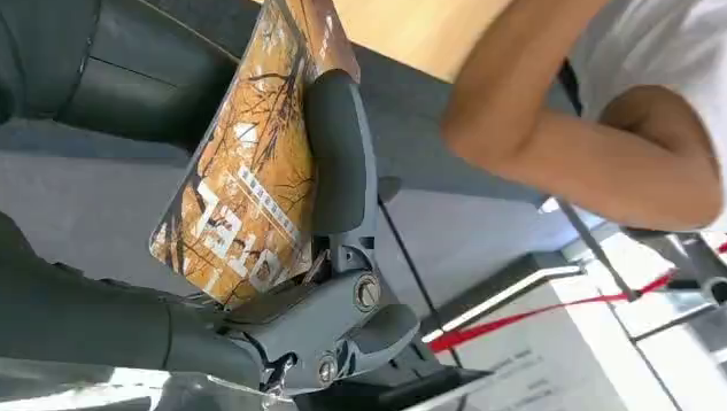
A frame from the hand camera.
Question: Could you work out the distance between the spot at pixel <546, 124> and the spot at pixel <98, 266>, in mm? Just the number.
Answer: 2066

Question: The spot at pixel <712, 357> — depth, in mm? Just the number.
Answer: 4718

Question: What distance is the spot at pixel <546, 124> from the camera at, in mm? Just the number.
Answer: 582

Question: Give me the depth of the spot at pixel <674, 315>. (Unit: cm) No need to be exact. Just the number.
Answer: 500

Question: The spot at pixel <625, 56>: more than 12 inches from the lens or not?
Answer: Yes.

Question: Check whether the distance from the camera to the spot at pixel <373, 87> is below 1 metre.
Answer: No.

